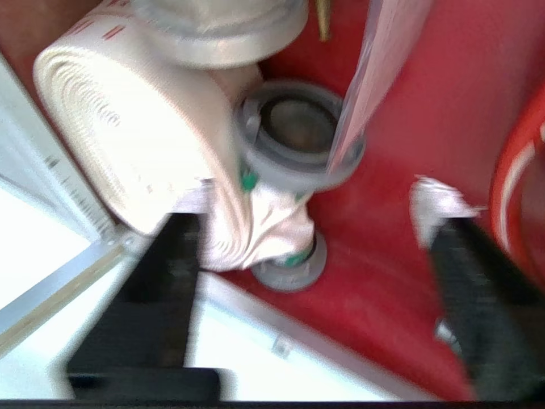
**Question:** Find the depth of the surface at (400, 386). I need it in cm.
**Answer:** 38.9

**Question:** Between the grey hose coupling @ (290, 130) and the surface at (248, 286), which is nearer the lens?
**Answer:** grey hose coupling @ (290, 130)

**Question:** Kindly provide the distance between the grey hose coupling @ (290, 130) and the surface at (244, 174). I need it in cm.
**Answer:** 5.3

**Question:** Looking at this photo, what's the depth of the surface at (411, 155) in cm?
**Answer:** 32.5

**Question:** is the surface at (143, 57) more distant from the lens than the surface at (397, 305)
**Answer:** Nope.

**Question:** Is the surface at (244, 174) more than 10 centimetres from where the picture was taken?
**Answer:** Yep.

